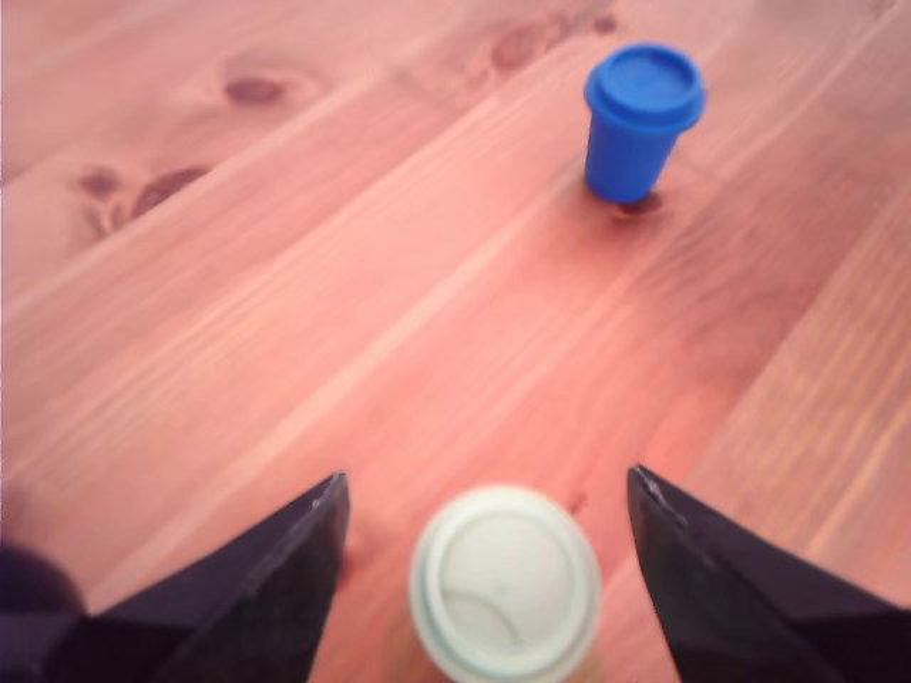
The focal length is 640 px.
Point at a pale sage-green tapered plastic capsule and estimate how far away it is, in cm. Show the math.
Location: (503, 582)
Endpoints: (409, 584), (599, 584)
Span in the image = 599 − 409 = 190 px
True span ≈ 3.6 cm
Distance from the camera = focal length × true span ÷ span in the image = 640 × 3.6 ÷ 190 = 12.1 cm
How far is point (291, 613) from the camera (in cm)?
9.8
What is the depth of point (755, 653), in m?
0.080
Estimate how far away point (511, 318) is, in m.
0.201
